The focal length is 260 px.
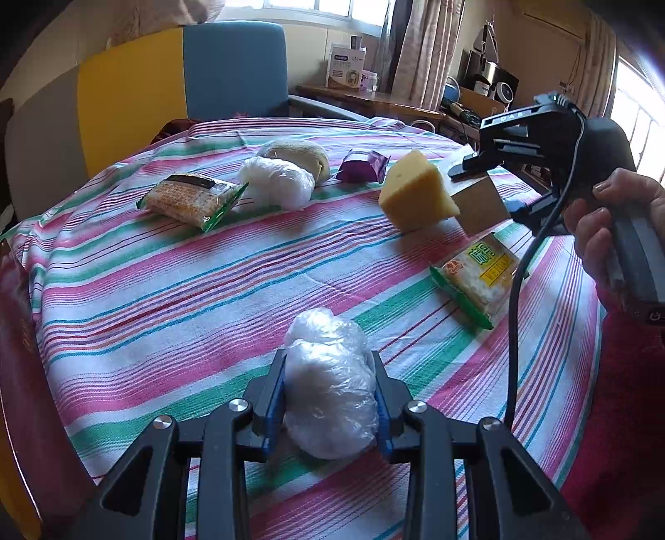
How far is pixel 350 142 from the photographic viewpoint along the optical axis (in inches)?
14.60

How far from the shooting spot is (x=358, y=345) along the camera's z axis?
0.341ft

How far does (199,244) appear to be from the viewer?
0.176m

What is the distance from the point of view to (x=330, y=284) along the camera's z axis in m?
0.164

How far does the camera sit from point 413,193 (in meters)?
0.177

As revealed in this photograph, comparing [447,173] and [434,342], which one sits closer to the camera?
[434,342]

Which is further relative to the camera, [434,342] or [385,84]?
[385,84]

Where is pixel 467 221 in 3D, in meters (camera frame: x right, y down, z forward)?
(0.130, -0.063, 0.204)

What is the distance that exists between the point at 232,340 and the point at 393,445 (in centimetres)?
9.8

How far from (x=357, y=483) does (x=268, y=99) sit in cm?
100.4

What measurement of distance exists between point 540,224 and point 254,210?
278 millimetres

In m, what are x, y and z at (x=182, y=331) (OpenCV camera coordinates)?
(-0.082, 0.023, 0.127)

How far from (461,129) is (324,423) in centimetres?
181.5

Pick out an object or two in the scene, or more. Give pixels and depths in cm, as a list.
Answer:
- yellow sponge (415, 199): 18.0 cm

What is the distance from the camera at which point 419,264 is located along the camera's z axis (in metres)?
0.188

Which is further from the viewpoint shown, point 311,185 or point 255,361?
point 311,185

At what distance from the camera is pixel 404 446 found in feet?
0.198

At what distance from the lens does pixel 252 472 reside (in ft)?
0.277
